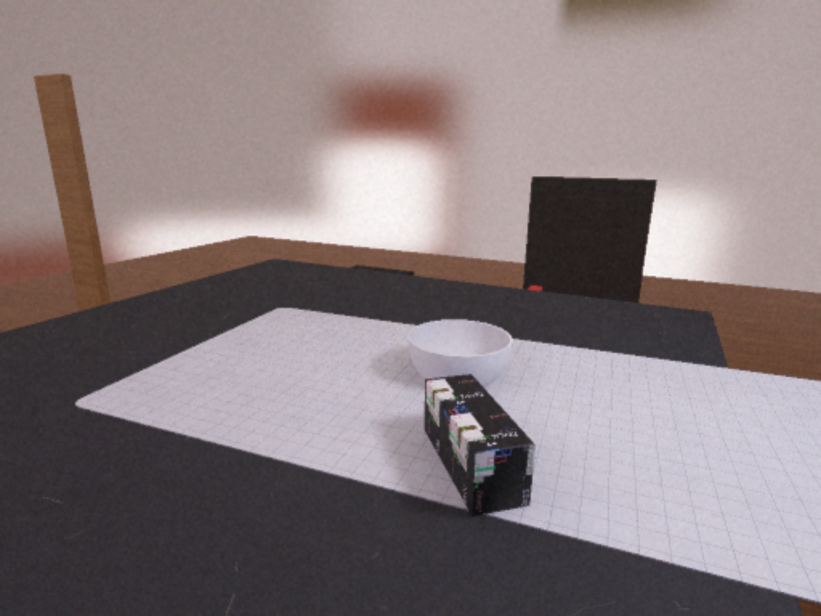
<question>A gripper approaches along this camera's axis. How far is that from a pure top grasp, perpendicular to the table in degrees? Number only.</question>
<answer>73</answer>
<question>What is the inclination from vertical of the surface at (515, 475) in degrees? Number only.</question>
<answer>0</answer>
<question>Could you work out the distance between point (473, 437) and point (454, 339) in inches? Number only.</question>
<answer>10</answer>
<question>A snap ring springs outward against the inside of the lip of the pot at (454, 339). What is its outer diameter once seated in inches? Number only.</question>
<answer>4</answer>
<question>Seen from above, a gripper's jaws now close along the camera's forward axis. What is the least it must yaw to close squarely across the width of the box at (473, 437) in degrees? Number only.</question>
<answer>75</answer>
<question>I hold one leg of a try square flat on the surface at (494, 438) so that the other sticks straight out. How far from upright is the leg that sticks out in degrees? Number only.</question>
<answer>0</answer>
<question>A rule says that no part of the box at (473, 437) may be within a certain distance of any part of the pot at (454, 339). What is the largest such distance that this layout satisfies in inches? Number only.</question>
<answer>2</answer>
